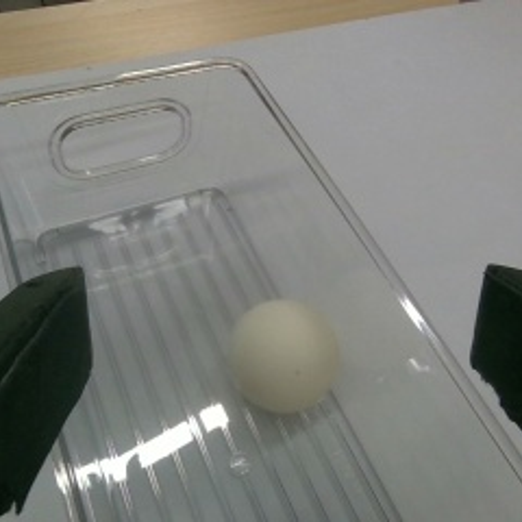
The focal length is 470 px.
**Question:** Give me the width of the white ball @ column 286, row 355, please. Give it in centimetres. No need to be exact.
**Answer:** 4 centimetres.

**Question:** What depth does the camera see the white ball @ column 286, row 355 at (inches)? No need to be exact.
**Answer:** 6 inches.

